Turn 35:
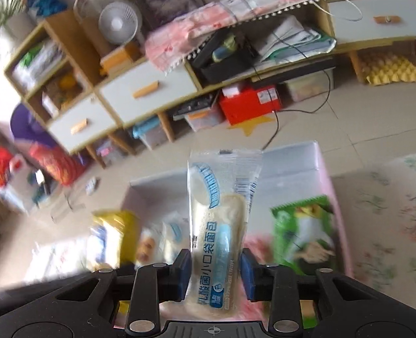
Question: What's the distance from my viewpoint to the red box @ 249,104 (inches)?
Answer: Depth: 36.2 inches.

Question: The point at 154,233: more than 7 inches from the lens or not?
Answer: yes

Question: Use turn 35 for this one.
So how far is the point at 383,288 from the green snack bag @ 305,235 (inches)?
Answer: Somewhere around 3.6 inches.

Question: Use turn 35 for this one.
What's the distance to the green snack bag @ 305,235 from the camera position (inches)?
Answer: 6.9 inches.

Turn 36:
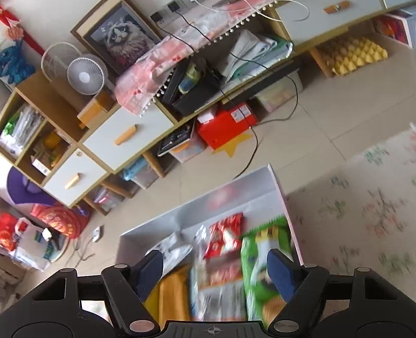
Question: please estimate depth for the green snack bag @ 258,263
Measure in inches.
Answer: I'd say 7.9 inches.

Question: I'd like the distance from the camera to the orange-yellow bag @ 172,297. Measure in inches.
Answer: Close to 9.3 inches.

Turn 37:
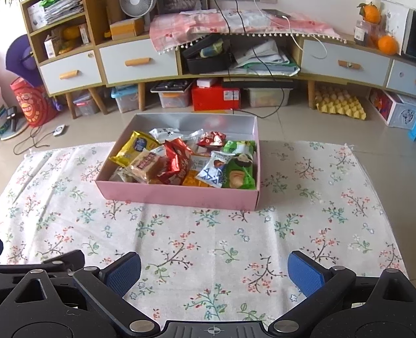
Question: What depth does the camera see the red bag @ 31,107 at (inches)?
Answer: Its depth is about 47.8 inches.

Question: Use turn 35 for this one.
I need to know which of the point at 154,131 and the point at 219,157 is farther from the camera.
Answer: I think the point at 154,131.

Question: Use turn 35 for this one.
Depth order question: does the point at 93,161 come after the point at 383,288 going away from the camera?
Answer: yes

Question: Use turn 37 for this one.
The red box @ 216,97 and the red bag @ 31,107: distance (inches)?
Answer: It's about 44.9 inches.

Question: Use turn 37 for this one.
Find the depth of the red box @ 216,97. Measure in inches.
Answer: 44.5 inches from the camera.

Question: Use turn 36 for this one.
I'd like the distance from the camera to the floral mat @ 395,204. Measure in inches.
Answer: 7.6 inches, roughly.

